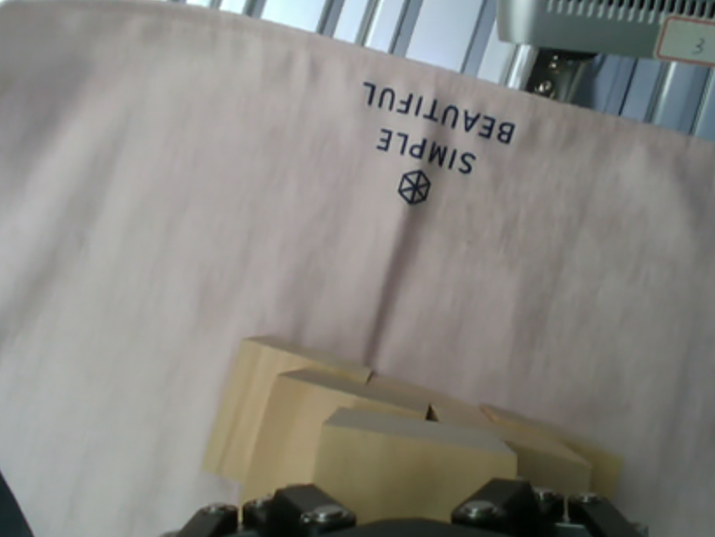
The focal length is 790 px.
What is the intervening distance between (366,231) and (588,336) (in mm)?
128

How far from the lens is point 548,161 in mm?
409

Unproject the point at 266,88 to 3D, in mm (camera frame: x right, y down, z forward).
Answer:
(-47, -94, 419)

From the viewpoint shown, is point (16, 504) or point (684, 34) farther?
point (16, 504)

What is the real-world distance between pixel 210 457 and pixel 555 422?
0.568ft

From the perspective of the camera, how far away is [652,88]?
416 mm

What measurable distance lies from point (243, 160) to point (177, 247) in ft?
0.187

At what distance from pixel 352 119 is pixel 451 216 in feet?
0.238

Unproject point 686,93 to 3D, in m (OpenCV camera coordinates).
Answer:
(0.177, -0.094, 0.415)

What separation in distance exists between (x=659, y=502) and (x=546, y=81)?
0.225 meters

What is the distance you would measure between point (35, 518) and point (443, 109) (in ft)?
0.961

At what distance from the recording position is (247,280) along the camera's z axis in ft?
1.363

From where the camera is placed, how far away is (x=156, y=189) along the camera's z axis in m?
0.420

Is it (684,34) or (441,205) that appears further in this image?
(441,205)

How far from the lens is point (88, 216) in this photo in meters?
0.421

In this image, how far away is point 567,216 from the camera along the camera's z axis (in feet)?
1.339

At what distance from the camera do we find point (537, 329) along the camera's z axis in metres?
0.406

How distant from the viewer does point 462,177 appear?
411 millimetres

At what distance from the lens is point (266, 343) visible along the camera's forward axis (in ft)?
1.199

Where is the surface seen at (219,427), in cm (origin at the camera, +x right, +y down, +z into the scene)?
(-6.1, 7.0, 35.5)
